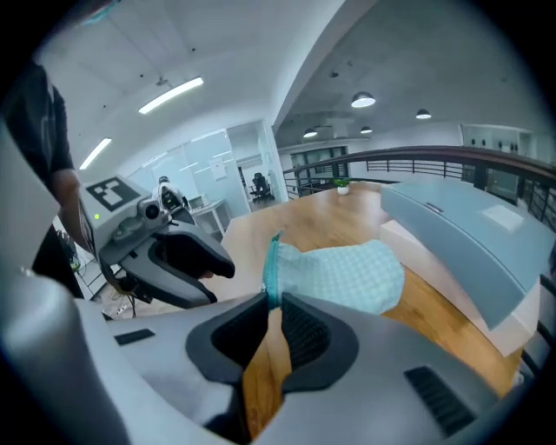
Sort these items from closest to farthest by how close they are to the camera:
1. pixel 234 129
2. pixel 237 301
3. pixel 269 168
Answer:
pixel 237 301
pixel 234 129
pixel 269 168

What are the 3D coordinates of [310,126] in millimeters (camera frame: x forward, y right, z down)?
(4444, 1315, -4092)

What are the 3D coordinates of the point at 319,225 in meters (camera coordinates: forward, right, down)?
(0.431, 0.139, -0.008)

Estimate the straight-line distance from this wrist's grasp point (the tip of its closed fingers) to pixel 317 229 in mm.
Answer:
332

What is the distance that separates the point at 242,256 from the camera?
377mm

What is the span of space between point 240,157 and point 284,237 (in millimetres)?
5404

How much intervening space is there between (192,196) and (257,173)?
8.770ft

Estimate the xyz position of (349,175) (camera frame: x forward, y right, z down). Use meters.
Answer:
(6.046, 3.716, -2.737)

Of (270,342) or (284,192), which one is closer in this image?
(270,342)

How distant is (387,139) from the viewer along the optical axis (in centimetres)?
414.3

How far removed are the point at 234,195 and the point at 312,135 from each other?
3.749 meters

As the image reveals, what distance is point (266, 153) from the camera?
339.3 cm

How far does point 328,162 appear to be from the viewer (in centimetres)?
136.1

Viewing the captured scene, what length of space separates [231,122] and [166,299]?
11.620 ft

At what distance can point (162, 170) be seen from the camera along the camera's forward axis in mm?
2488

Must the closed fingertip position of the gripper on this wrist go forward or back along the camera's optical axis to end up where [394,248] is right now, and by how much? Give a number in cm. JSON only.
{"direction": "forward", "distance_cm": 10.1}

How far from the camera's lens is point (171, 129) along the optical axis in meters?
2.166

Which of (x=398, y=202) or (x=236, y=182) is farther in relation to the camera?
(x=236, y=182)

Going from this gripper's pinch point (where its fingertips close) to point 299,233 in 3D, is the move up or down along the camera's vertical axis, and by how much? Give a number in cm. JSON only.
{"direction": "up", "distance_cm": 3.5}

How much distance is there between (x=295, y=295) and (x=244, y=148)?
5.606 metres

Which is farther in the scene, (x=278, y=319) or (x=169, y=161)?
(x=169, y=161)

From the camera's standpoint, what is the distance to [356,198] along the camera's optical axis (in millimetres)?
574

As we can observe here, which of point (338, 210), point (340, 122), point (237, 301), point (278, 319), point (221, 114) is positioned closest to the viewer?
point (237, 301)

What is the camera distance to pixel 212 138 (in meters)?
2.507

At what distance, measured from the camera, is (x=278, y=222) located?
0.555 m

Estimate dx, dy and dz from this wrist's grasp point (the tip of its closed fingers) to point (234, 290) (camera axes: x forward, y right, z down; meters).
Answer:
(0.153, -0.085, 0.082)

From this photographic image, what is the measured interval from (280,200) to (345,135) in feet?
13.739
